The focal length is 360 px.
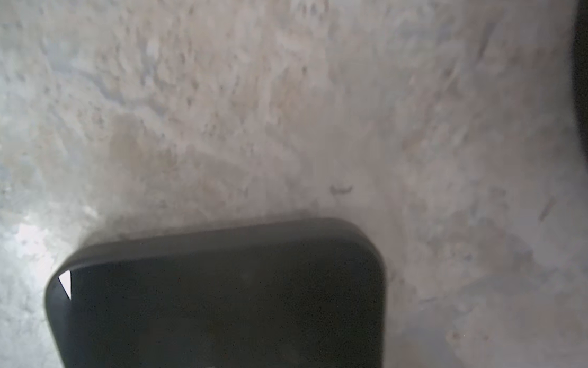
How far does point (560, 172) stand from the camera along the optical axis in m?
0.083

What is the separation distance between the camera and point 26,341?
0.075 metres

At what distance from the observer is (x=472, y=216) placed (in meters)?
0.083

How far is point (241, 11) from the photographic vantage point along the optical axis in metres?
0.064

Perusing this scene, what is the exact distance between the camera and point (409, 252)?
8.3 cm

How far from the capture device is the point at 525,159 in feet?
0.265

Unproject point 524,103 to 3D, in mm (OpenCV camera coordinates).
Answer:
(43, -14, 78)

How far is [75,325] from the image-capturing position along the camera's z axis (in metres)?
0.070

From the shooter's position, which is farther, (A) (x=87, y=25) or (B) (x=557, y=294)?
(B) (x=557, y=294)

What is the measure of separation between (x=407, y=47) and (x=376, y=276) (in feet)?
0.137

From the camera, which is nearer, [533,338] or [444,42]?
[444,42]

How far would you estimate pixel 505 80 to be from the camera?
76 mm

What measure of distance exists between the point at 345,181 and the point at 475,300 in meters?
0.043

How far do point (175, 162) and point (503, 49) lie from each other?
65mm

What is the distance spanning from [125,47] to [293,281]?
0.054m

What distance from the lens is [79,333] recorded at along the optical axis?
70 millimetres

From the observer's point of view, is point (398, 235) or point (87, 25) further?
point (398, 235)

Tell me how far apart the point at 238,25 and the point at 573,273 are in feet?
0.293

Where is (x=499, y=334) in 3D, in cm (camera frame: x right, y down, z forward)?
(4.8, 3.4, 9.3)

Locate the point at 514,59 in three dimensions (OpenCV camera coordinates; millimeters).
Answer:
(40, -21, 75)
